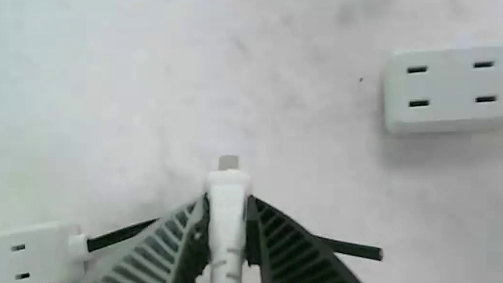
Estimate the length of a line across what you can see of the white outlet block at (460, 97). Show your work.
Physical span ~ 2.9 cm
Edges: (458, 49), (463, 130)
Span in pixels = sqrt((463 - 458)**2 + (130 - 49)**2) = 81 px
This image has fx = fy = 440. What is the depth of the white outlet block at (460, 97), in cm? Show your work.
Distance from the camera = focal length * physical span / span in pixels = 440 * 2.9 / 81 = 15.8 cm
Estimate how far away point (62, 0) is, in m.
0.19
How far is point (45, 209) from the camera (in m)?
0.19
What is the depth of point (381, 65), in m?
0.16
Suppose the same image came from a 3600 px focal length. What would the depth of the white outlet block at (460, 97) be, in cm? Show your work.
Distance from the camera = focal length * physical span / span in pixels = 3600 * 2.9 / 81 = 128.9 cm
